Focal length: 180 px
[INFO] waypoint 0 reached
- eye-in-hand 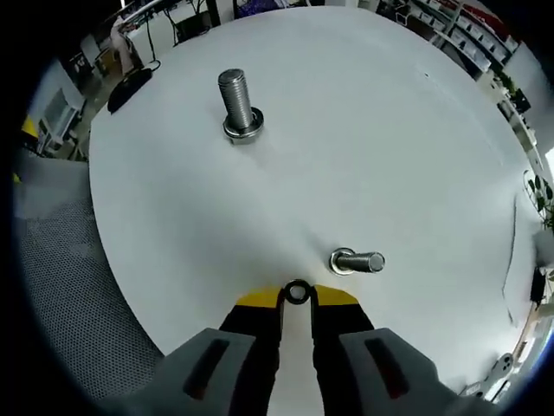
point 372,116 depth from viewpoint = 0.168 meters
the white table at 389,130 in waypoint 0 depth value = 0.164 meters
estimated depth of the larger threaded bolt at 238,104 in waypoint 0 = 0.114 meters
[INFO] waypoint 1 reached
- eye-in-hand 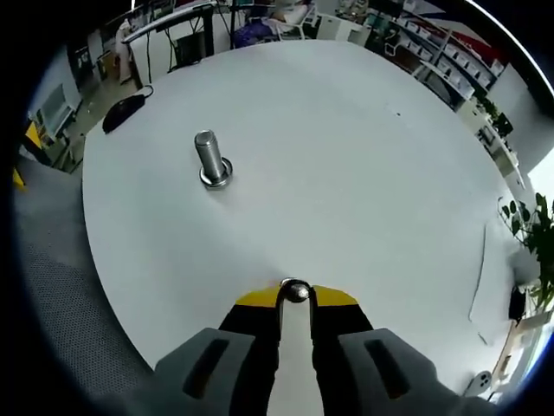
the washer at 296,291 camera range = 0.111 meters
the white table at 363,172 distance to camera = 0.222 meters
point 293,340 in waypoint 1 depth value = 0.134 meters
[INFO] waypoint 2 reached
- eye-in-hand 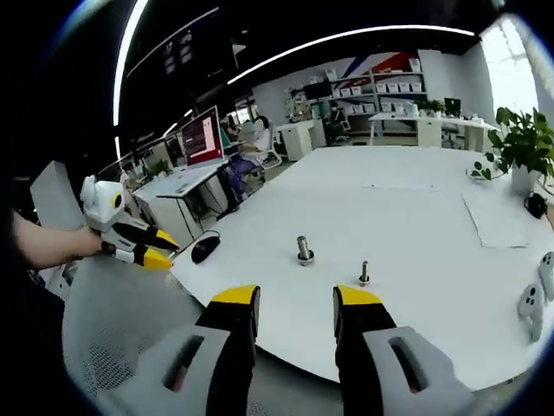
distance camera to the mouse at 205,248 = 0.492 meters
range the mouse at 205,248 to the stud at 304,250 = 0.308 meters
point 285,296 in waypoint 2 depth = 0.319 meters
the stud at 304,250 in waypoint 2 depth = 0.362 meters
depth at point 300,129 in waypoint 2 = 3.729 meters
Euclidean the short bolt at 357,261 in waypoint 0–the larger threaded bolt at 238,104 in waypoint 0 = 0.127 meters
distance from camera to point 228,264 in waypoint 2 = 0.436 meters
